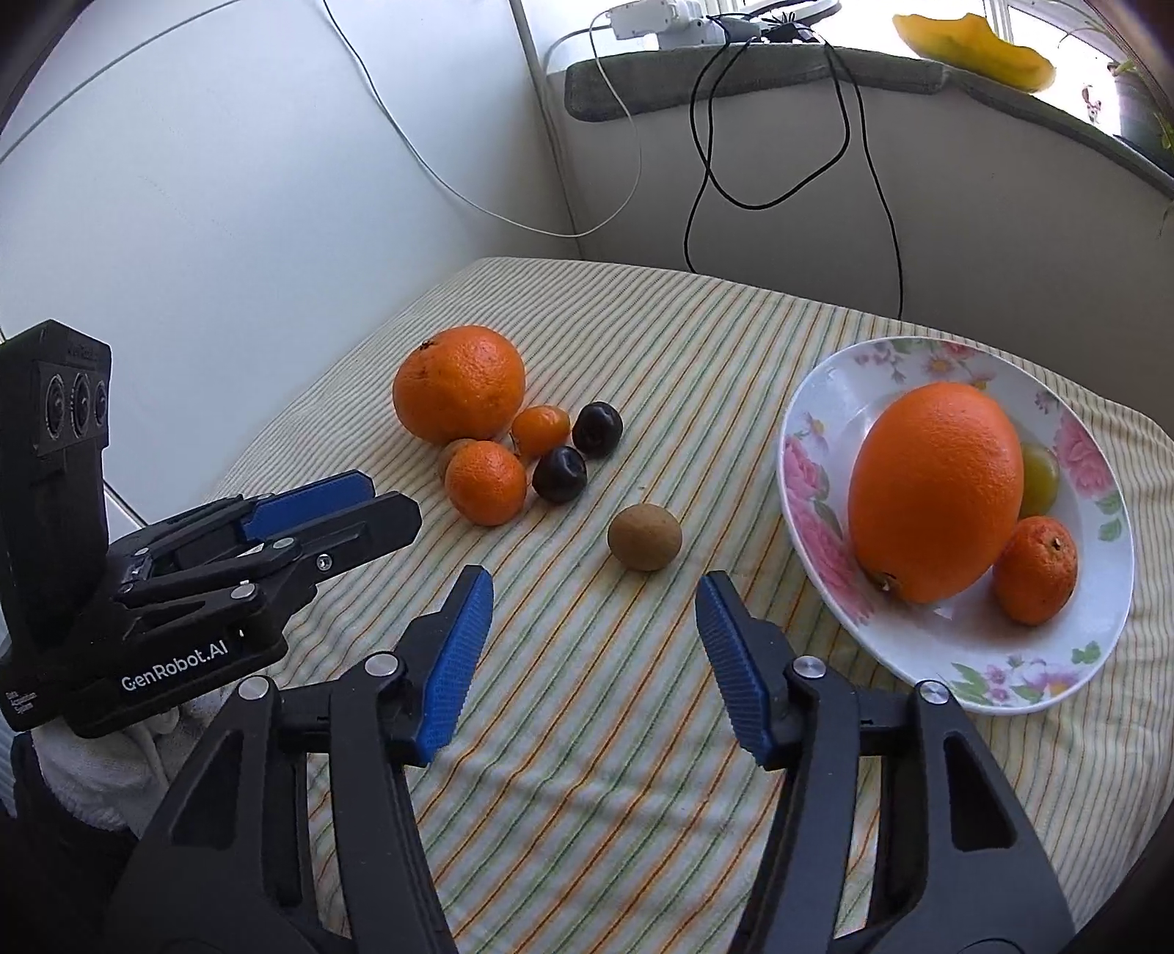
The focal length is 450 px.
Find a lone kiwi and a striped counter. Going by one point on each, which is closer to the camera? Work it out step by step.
Lone kiwi: pixel (644, 542), depth ≈ 16.1 cm
Striped counter: pixel (661, 734), depth ≈ 12.4 cm
Comparison: 12.4 < 16.1
Closer to the camera: striped counter
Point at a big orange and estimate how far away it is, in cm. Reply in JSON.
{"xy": [461, 382], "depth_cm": 21.1}
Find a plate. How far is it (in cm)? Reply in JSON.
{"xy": [808, 470], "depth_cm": 15.2}
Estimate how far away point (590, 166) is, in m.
0.472
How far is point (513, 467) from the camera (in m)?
0.190
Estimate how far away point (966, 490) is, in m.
0.093
